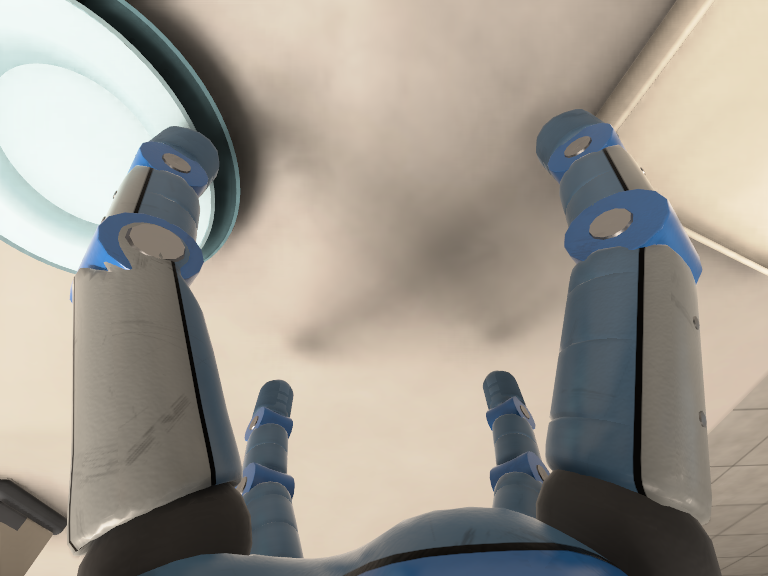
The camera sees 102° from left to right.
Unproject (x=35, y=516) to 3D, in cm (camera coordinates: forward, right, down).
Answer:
(31.3, -35.1, 23.0)

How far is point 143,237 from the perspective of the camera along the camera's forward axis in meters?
0.06

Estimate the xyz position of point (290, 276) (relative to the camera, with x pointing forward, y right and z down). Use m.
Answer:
(0.174, -0.052, -0.006)

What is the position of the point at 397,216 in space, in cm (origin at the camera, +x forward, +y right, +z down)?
(15.6, 0.7, -3.6)

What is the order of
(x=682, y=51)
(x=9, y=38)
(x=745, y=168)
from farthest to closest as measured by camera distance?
(x=745, y=168) > (x=682, y=51) > (x=9, y=38)

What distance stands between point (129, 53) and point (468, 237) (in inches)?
5.73

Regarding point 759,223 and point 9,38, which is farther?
point 759,223

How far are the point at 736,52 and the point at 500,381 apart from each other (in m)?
0.16

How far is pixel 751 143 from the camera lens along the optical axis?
0.14 meters

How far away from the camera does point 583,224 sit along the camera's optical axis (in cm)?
6.5

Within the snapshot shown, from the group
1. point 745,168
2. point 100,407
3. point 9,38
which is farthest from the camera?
point 745,168

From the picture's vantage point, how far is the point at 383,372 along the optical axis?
22.1 cm

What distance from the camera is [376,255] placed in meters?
0.17

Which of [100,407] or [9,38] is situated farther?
[9,38]

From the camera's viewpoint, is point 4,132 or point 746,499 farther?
point 746,499

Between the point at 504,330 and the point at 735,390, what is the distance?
0.20 m

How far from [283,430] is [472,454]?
0.690ft

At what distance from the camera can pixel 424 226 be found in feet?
0.52

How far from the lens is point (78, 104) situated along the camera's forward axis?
0.11m

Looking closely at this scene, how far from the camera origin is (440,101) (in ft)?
0.42

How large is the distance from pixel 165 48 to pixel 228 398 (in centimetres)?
21.4

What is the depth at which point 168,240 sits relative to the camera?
0.06 m

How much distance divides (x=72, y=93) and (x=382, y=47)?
10.8cm
